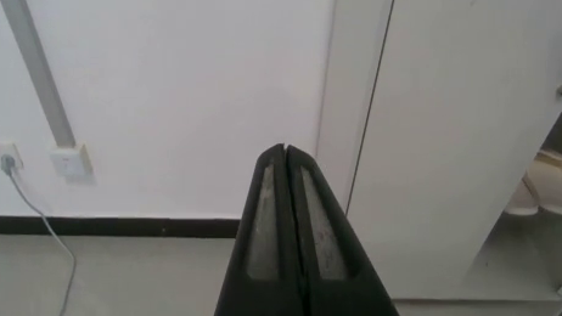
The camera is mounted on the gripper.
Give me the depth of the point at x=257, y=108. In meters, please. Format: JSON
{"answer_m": 0.740}
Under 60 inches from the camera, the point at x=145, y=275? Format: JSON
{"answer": true}
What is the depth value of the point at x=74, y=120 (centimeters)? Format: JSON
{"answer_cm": 72.8}
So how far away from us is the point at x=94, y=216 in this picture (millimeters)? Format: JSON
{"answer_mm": 869}
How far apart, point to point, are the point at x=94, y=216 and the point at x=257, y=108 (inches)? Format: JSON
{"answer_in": 18.1}
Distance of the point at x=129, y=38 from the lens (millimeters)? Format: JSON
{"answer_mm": 649}
